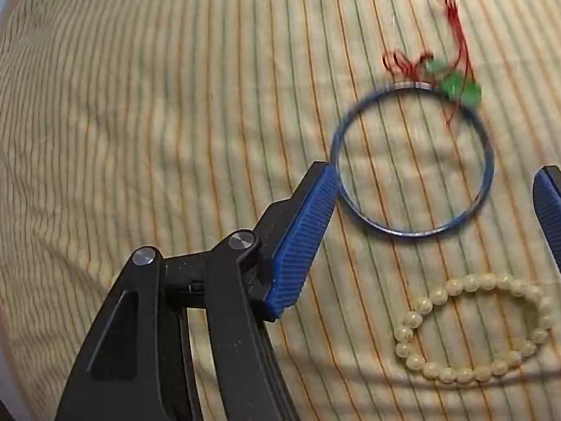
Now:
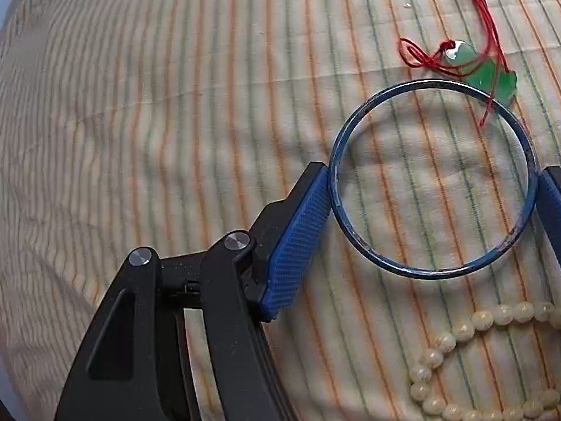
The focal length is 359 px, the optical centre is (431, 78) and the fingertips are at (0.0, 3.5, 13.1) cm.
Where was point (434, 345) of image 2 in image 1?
[414, 308]
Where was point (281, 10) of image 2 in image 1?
[283, 23]
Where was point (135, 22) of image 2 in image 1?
[145, 27]
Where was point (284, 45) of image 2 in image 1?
[286, 54]
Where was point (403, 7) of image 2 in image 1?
[388, 22]
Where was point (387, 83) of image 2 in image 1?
[375, 88]
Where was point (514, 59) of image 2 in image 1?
[482, 70]
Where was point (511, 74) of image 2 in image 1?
[477, 83]
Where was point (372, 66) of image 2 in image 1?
[362, 74]
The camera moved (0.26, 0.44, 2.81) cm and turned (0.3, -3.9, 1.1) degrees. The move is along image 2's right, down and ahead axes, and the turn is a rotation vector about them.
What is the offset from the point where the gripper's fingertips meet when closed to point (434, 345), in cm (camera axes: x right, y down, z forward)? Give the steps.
In image 1: (414, 308)
Lens distortion: too large to triangulate
Estimated depth ~ 9.8 cm
Right of the camera ~ 0.1 cm
Down from the camera ~ 9.2 cm
From the fingertips = (right, down, depth) - fingertips = (0.1, 9.2, 9.8) - (0.0, 3.5, 13.1) = (0.1, 5.7, -3.3) cm
Is that point where the fingertips would close? no
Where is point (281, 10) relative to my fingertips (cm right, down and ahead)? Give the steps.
In image 1: (283, 23)
Lens distortion: large, but it has little effect on this depth
Without the rotation = (283, 23) rotated by (-0.3, 3.9, -1.1) degrees = (310, 29)
Disparity in x = 310 - 281 = 29 px
Pixels from centre = 310 - 431 = -121 px
Depth = (focal length * move right - pixels from centre * move ahead) / disparity = (359 * 0.26 - (-121) * 2.81) / 29 = (93.34 - (-340.01)) / 29 = 433.35 / 29 = 14.9 cm
Right of the camera ~ -6.7 cm
Down from the camera ~ -3.0 cm
From the fingertips = (right, down, depth) - fingertips = (-6.7, -3.0, 14.9) - (0.0, 3.5, 13.1) = (-6.7, -6.5, 1.8) cm
Is that point where the fingertips would close? no
